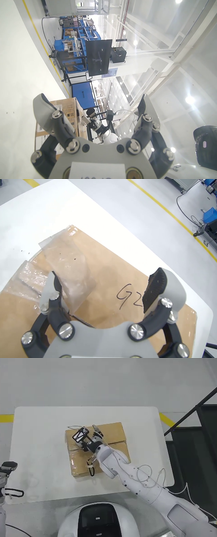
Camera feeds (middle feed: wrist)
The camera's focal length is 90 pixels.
the surface at column 99, row 347/the box near column 109, row 269 farther from lens: box near column 109, row 269
greater camera distance (the surface at column 41, row 222, the surface at column 127, row 280): surface at column 41, row 222
the box near column 109, row 269 to the surface at column 201, row 211 dist (centimeters): 367
the surface at column 173, row 197 distance to camera (centimeters): 201
3D dist the surface at column 90, row 208 to the surface at column 99, row 347 (centimeters): 45
